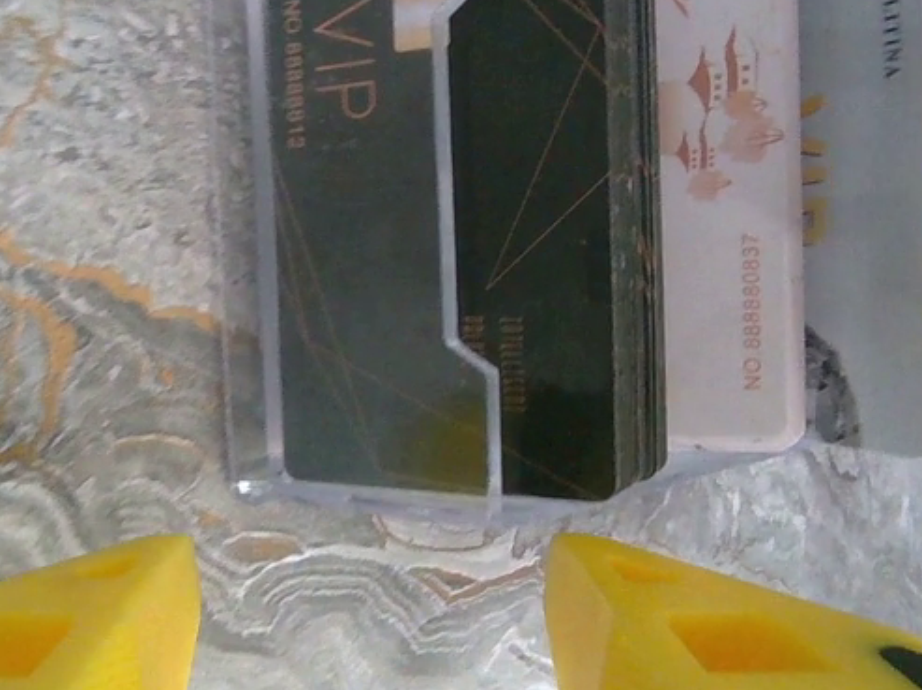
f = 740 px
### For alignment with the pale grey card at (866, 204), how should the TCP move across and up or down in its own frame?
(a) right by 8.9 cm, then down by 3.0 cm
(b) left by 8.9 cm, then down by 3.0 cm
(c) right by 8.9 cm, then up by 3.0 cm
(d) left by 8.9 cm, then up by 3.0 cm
(c) right by 8.9 cm, then up by 3.0 cm

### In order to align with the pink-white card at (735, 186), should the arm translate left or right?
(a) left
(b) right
(b) right

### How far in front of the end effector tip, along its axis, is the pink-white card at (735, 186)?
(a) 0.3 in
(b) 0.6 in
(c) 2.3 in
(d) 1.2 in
(c) 2.3 in

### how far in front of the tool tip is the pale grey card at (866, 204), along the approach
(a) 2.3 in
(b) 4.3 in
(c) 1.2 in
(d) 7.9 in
(a) 2.3 in

